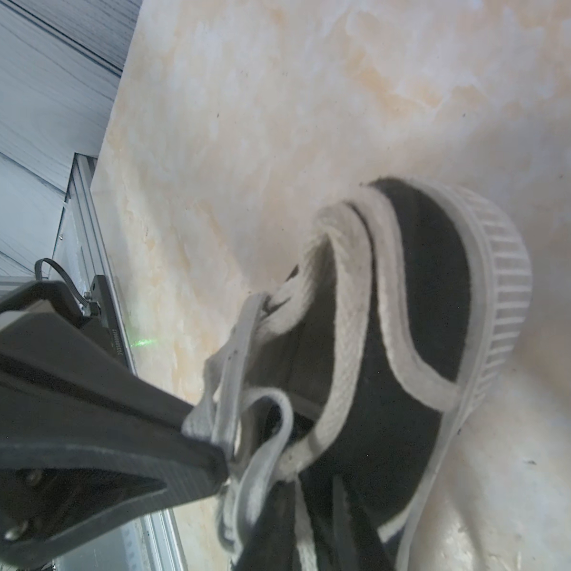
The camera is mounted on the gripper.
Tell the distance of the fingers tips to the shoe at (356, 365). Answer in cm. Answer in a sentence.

The gap between the jaw tips and the shoe at (356, 365) is about 4.2 centimeters.

